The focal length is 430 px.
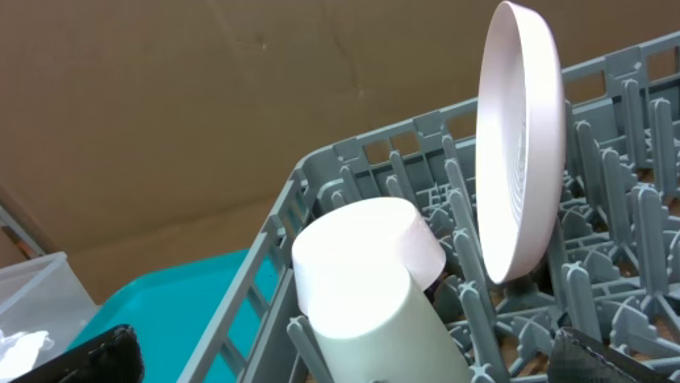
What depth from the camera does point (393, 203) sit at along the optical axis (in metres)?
0.333

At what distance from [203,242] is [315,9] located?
383mm

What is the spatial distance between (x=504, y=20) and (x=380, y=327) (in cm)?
21.5

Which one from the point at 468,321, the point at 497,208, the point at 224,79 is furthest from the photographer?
the point at 224,79

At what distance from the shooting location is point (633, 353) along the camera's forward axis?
0.246m

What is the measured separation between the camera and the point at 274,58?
0.592 metres

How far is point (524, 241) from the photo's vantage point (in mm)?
219

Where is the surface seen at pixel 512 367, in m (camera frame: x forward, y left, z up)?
(0.261, -0.107, -0.109)

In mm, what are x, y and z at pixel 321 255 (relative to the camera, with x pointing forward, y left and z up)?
(294, 12, -44)

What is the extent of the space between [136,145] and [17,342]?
33.7cm

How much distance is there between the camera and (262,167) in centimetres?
69.3

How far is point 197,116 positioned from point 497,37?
49.2 cm

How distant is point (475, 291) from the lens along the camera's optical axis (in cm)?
21.9

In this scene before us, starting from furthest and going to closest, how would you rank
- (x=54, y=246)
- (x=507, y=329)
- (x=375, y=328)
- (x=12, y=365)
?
1. (x=54, y=246)
2. (x=12, y=365)
3. (x=507, y=329)
4. (x=375, y=328)

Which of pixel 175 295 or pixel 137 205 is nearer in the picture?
pixel 175 295

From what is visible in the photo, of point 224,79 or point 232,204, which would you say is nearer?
point 224,79

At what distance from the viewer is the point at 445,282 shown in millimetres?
328

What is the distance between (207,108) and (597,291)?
566 mm

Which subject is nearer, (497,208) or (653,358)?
(653,358)

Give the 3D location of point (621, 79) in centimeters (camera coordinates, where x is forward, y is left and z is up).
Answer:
(39.7, -26.6, 10.6)

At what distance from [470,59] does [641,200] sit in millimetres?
349

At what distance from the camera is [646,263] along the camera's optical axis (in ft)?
0.837

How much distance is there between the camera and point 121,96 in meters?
0.680
